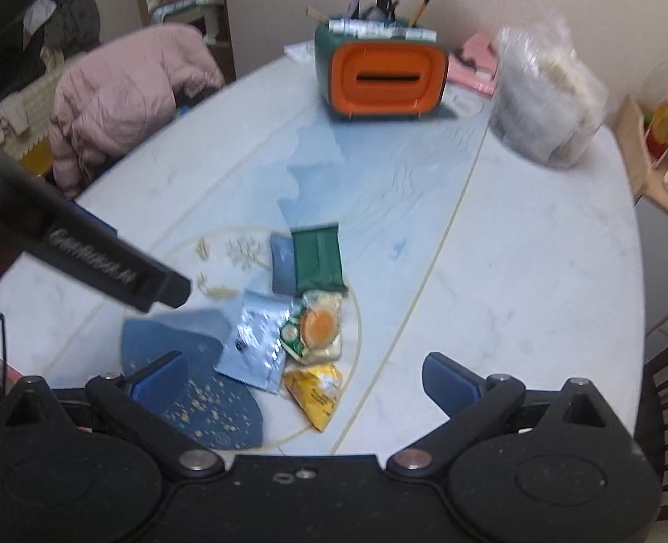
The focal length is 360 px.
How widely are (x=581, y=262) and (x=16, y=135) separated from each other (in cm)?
201.9

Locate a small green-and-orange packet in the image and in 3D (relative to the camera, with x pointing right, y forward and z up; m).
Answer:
(318,326), at (-0.013, 0.310, -0.047)

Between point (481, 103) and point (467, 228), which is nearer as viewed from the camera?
point (467, 228)

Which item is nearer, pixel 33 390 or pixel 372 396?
pixel 33 390

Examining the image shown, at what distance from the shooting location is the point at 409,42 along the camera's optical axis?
0.436m

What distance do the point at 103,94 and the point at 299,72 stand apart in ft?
1.938

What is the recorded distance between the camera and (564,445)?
0.180 feet

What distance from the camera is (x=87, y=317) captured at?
1.086 ft

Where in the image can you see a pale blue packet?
(257, 341)

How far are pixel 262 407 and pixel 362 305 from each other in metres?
0.137

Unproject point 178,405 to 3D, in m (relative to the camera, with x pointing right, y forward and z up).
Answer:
(-0.137, 0.289, -0.121)

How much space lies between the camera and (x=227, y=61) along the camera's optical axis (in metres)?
2.343

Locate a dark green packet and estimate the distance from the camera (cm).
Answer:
[318,253], 37.9 cm

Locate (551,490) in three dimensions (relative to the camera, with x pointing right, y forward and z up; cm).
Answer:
(3.7, 4.4, -3.6)

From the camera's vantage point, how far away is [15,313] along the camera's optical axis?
32.2 cm

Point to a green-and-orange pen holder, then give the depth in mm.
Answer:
(383,72), 472 mm

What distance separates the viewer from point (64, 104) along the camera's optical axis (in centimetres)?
76.5

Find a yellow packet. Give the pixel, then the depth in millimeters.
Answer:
[315,389], 266 millimeters

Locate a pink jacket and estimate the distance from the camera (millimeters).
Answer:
(128, 89), 780 millimeters

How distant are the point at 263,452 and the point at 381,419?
0.104m

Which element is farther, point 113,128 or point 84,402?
point 113,128

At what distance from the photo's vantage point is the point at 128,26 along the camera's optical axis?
1477mm

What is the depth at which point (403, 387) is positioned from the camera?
311 mm
